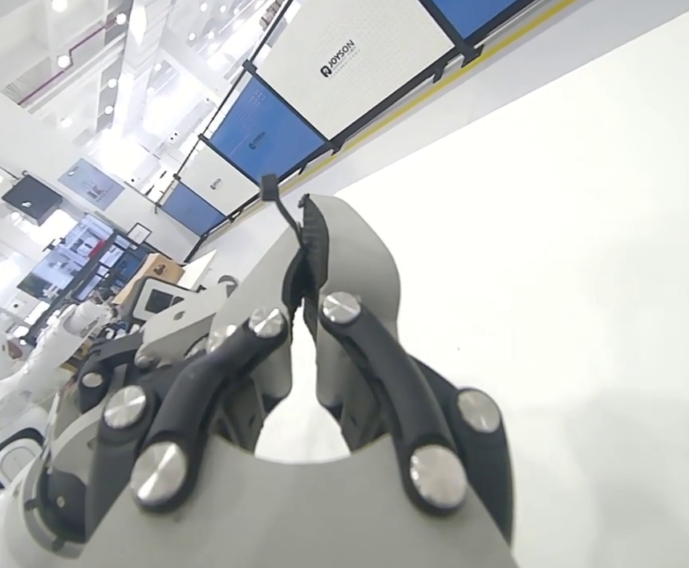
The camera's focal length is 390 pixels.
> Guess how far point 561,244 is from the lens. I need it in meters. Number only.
0.272
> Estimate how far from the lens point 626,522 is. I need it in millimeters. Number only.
181
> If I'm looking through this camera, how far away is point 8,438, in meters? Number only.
1.259
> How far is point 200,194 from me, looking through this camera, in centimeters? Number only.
436.2
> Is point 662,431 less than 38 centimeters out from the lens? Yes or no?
Yes.
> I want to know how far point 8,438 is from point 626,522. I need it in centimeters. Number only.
174.9
